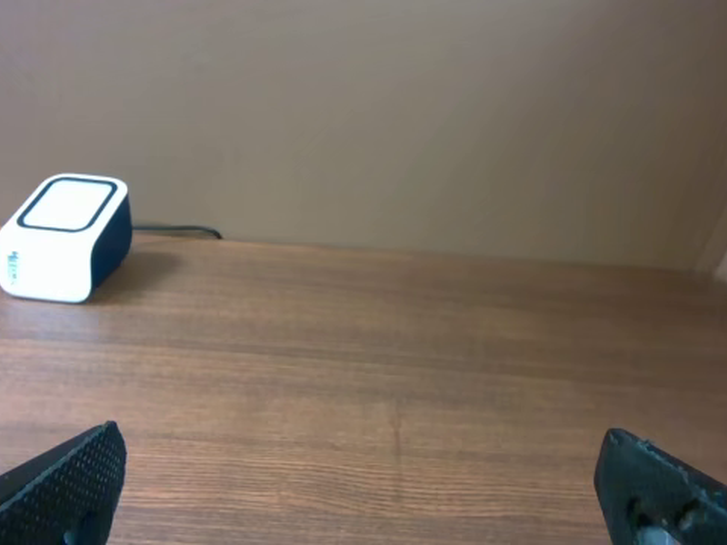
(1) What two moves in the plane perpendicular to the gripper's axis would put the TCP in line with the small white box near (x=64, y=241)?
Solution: left by 27.1 cm, then down by 8.8 cm
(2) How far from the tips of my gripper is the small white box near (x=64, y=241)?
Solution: 44.3 cm
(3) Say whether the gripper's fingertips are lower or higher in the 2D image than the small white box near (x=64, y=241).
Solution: lower
